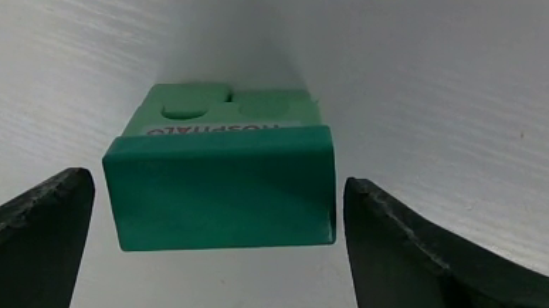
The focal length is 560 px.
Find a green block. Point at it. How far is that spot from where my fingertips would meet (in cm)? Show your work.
Where the fingertips would meet: pixel (214, 185), depth ≈ 14.9 cm
Green block: pixel (216, 182), depth ≈ 14.3 cm
Ahead = object depth − fingertip depth = 14.3 − 14.9 = -0.6 cm
Right of the fingertips ≈ 0.1 cm
Down from the fingertips ≈ -0.1 cm
Total distance = √(ahead² + right² + down²) = √((-0.6)² + 0.1² + (-0.1)²) = 0.6 cm
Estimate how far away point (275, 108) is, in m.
0.179
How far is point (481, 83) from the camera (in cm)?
20.6
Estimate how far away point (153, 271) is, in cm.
24.8
